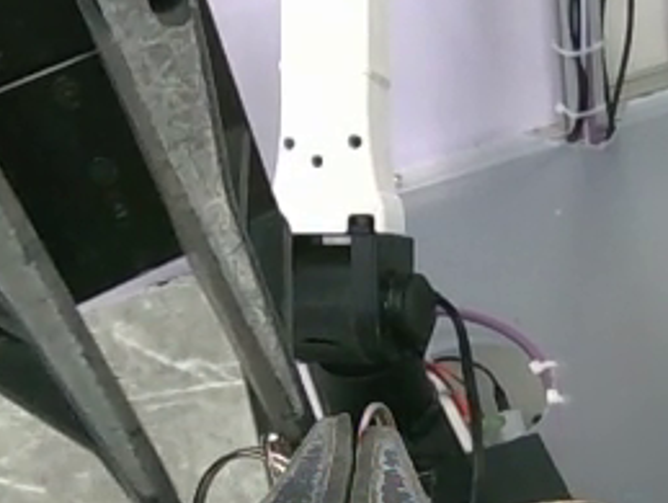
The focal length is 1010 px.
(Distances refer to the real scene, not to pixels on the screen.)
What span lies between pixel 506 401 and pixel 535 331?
0.070 metres

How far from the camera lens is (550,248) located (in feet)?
2.378

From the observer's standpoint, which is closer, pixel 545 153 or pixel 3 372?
pixel 3 372

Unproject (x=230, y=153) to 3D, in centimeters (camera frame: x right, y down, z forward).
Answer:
(-1.7, -1.6, 17.4)

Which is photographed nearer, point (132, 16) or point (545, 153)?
point (132, 16)

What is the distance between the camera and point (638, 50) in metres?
0.963

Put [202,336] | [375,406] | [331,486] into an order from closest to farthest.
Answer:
[331,486], [375,406], [202,336]

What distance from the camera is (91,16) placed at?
0.569 feet

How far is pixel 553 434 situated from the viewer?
1.889ft

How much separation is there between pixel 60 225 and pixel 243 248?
0.059 meters

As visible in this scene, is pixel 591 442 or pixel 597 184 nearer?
pixel 591 442

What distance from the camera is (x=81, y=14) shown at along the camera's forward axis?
7.50 inches

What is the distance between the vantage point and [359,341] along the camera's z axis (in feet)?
1.692

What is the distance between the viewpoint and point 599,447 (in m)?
0.560

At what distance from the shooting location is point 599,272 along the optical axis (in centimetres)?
68.9

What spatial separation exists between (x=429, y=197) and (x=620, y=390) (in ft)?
0.900

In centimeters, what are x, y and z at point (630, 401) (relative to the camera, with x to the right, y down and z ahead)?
(17.6, 8.8, 58.3)

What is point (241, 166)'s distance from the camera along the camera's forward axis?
174mm

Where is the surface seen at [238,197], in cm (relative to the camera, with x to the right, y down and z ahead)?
(-1.6, -0.9, 17.0)

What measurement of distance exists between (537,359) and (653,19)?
46.6 centimetres

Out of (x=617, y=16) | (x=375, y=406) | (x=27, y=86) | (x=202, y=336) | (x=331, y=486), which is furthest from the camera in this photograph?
(x=617, y=16)

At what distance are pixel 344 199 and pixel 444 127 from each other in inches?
14.35

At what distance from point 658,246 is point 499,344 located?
147mm
